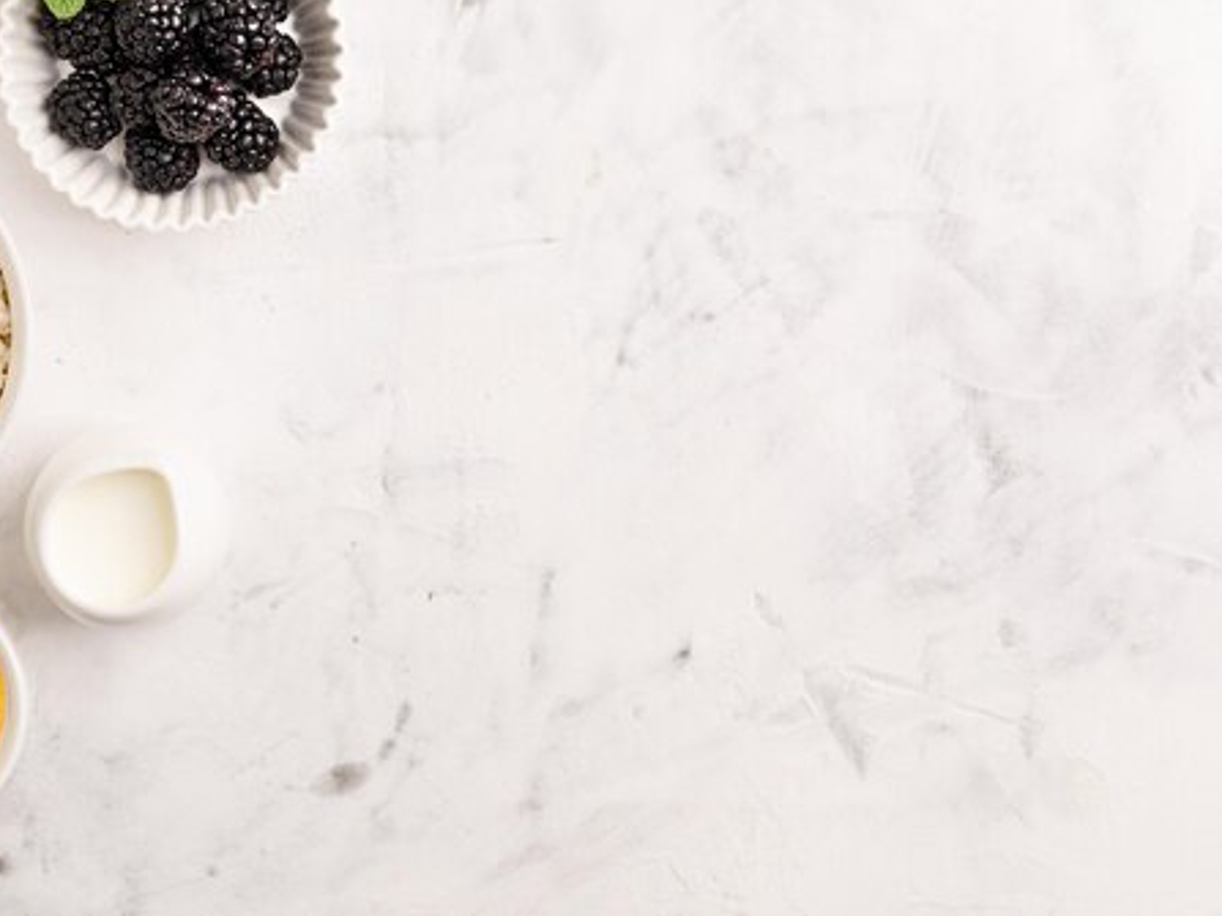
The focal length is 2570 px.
the white ceramic bowl at (107,165) to the white cup at (184,526) dist (meters) ... 0.117
estimated 3D distance, the surface at (873,545) to the pile of blackberries at (176,64) (meters) ... 0.279
3D distance between the surface at (1155,520) and the surface at (367,400) (meters) ... 0.268
